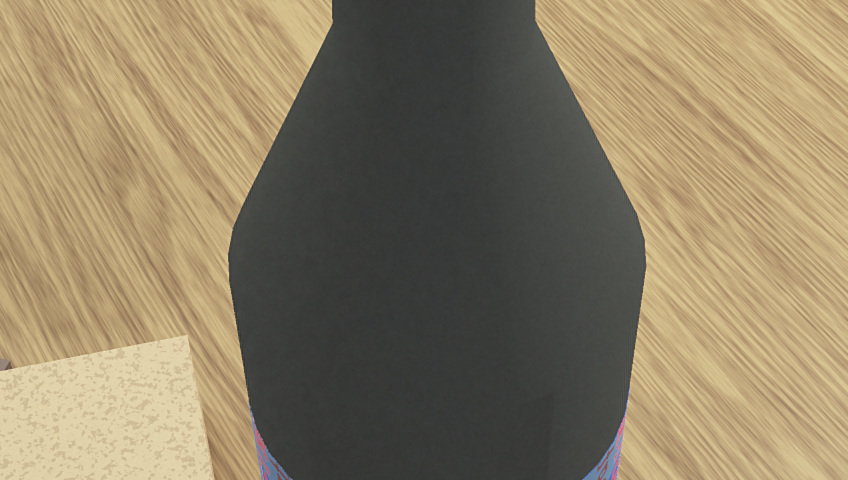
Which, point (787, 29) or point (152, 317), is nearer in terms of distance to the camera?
point (152, 317)

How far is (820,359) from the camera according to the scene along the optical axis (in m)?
0.494

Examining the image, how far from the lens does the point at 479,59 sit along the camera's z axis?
22.6 centimetres

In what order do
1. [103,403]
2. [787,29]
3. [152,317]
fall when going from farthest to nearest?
[787,29]
[152,317]
[103,403]

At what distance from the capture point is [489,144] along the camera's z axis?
0.235m

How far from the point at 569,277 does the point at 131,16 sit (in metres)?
0.404

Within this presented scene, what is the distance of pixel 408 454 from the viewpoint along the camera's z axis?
26.1 cm

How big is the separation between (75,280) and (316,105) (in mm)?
298

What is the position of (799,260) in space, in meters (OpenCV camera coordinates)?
(0.129, 0.007, 0.523)

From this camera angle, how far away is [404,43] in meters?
0.223

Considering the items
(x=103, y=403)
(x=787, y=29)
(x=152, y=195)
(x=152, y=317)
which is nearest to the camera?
(x=103, y=403)

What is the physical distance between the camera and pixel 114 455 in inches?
16.96

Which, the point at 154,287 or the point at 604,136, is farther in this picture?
the point at 604,136

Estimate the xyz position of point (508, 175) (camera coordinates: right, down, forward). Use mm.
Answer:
(13, -10, 238)

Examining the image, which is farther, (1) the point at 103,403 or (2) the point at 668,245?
(2) the point at 668,245

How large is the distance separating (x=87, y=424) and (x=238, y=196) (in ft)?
0.434

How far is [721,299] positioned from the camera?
0.512m

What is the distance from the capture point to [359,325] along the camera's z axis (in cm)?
24.8

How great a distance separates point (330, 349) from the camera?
0.252m

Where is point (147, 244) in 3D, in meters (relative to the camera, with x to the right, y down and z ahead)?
(-0.096, 0.002, 0.532)

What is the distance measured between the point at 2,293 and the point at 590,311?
312 millimetres

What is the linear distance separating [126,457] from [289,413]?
17.4 cm

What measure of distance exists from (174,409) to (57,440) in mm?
34
